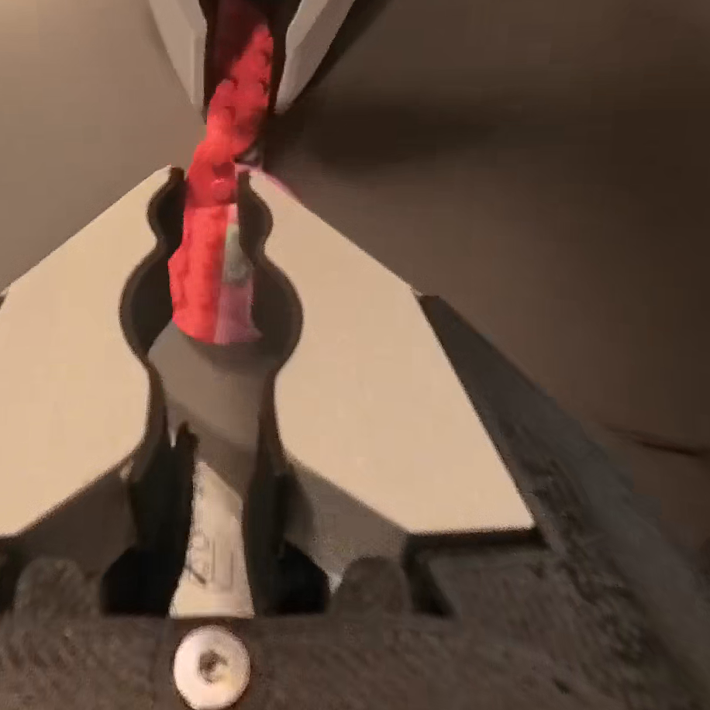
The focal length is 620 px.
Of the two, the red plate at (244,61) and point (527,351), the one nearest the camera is the red plate at (244,61).
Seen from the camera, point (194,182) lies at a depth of 0.144 metres.
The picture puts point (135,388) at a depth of 0.077 metres.
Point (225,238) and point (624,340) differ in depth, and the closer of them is point (225,238).
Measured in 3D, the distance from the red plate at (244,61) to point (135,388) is 0.114 metres.
